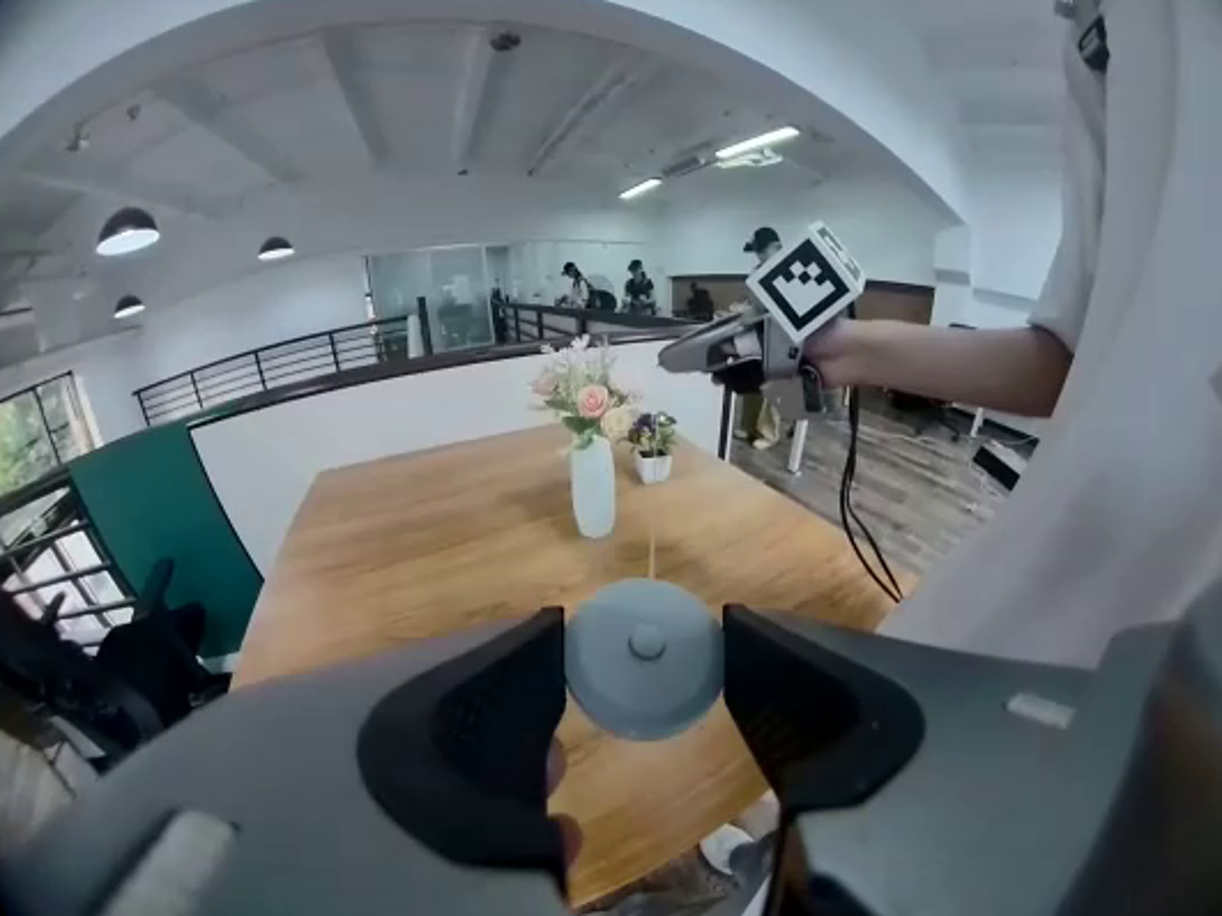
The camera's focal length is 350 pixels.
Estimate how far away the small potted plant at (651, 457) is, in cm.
74.1
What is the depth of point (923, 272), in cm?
331.6
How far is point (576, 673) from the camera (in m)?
0.09
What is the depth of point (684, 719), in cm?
8.0
